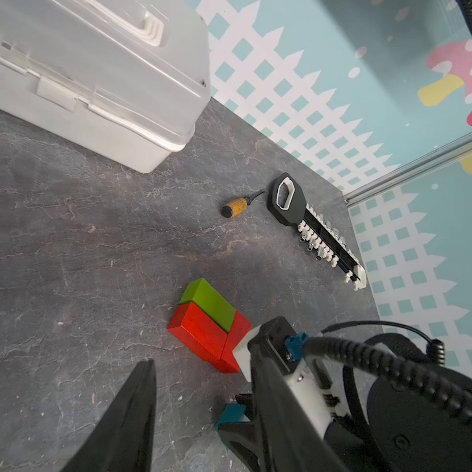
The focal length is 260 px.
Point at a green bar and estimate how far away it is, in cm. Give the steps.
Pixel: (200, 294)
Edges: (186, 288), (234, 317)
Size in the image = sqrt((234 - 186)**2 + (317 - 288)**2) = 56 px
True size ~ 6.7 cm
Depth = focal length * true size / size in the image = 260 * 6.7 / 56 = 31.1 cm
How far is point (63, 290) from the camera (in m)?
0.239
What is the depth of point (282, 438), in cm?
6.4
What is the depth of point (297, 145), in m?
0.693
